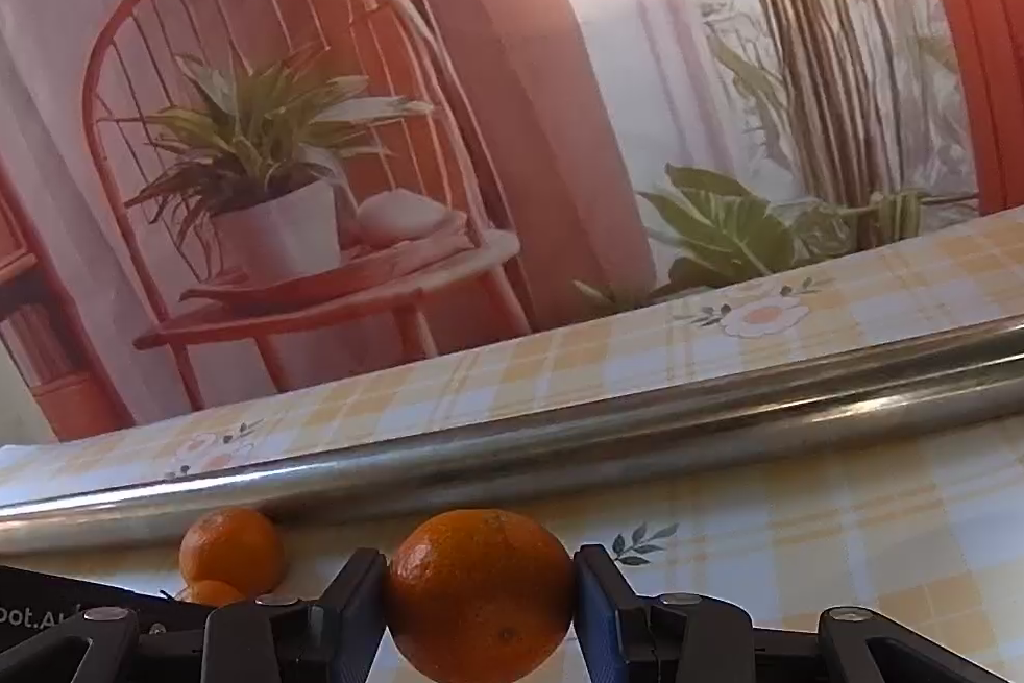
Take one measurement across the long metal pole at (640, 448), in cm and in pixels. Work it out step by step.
Physical span ≈ 2.7 cm
Edge pixels: (631, 395), (647, 480)
Span in pixels = √((647 - 631)² + (480 - 395)²) = 86 px
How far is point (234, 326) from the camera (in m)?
0.811
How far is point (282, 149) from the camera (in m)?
0.682
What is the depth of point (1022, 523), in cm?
16.3
